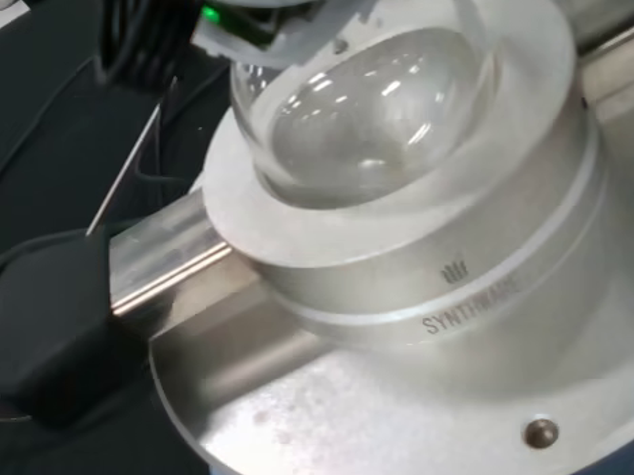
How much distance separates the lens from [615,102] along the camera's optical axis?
172mm

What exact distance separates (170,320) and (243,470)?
0.123 feet

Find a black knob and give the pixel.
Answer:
[50, 332]

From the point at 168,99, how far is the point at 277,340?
309mm

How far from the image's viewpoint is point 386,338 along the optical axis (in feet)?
0.518

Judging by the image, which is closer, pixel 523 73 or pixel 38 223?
pixel 523 73

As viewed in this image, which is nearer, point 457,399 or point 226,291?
point 457,399

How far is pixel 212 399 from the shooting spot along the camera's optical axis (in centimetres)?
17.3

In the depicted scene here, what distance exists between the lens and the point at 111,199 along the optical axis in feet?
1.382

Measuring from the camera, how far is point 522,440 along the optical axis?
137 millimetres

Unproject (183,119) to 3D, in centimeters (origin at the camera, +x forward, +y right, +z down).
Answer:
(43.9, -7.1, -6.2)

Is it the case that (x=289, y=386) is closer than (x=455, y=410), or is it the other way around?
(x=455, y=410)

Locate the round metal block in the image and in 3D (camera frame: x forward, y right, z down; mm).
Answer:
(442, 257), at (144, 22, 4)

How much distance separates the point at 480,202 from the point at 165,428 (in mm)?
201

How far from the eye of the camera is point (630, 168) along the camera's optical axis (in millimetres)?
161

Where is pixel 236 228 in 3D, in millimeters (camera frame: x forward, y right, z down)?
(163, -16, -2)

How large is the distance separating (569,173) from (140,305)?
0.292ft

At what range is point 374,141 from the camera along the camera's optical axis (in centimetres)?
15.2

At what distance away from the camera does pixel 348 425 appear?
0.154 m
